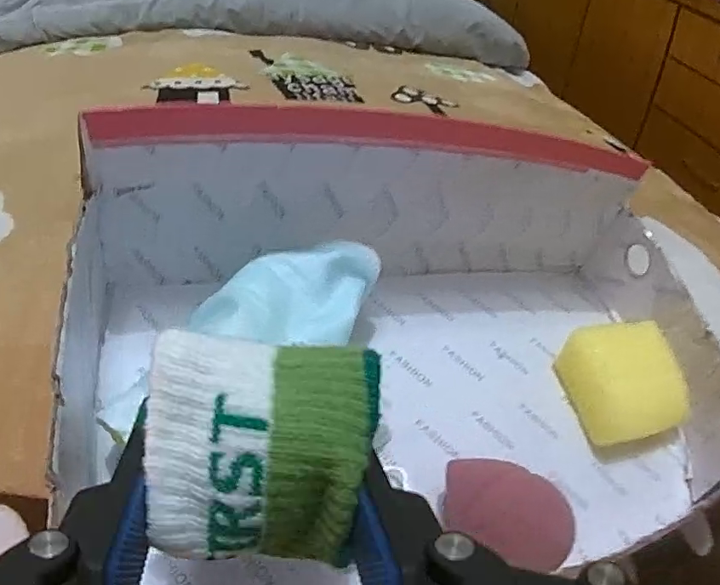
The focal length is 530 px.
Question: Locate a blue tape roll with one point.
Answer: No blue tape roll in view, so I can't say.

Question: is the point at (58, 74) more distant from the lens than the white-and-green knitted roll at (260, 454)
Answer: Yes.

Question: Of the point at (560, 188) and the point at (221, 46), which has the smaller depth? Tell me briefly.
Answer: Closer: the point at (560, 188)

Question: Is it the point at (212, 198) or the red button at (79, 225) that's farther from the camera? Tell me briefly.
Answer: There isn't a red button in this view.

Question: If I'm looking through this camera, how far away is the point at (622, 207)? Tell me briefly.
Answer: The camera is 26.9 centimetres from the point at (622, 207).

